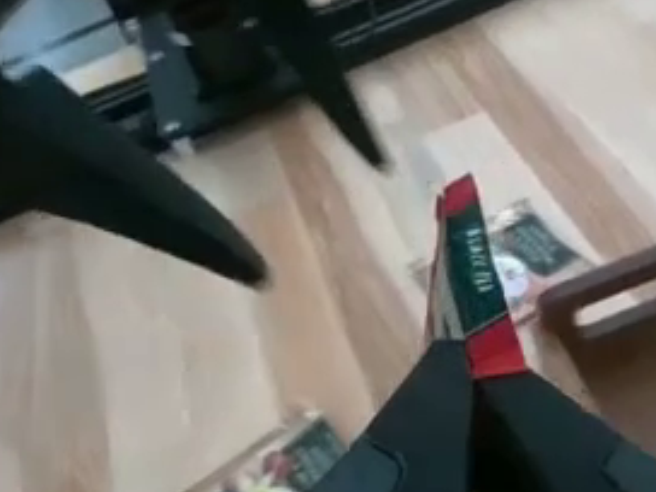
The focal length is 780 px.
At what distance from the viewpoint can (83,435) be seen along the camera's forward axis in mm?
413

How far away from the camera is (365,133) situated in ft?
0.583

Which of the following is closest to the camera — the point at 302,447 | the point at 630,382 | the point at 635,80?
the point at 630,382

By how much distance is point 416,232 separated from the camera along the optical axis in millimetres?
435

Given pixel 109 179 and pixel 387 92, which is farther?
pixel 387 92

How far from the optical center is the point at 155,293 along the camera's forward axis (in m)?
0.469

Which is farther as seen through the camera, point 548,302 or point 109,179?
point 548,302

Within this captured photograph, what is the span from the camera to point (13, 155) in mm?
160

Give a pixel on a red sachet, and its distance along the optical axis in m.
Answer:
(464, 288), 0.117 m

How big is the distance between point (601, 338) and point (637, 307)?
2.0 centimetres

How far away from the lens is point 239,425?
383mm

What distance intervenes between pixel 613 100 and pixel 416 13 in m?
0.169

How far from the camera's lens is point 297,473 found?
0.350m

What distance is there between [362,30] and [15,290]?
294 millimetres

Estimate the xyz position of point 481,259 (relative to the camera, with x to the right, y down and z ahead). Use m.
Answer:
(0.024, 0.002, 0.121)

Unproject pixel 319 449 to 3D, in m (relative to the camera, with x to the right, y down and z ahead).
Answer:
(-0.003, 0.092, 0.355)

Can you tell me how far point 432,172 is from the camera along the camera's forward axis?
1.521 ft

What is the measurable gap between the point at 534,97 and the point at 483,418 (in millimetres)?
427
